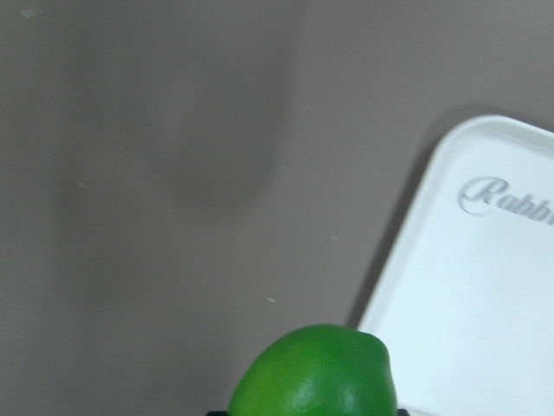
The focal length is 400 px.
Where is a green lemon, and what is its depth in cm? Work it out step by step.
Position in the image: (324, 370)
Edges: (248, 370), (389, 370)
Size in the image = 389 - 248 = 141 px
Actual size ~ 5.0 cm
Distance from the camera = focal length * actual size / size in the image = 400 * 5.0 / 141 = 14.2 cm
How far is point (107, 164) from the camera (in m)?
0.280
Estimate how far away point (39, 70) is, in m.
0.270
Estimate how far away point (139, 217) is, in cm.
28.7
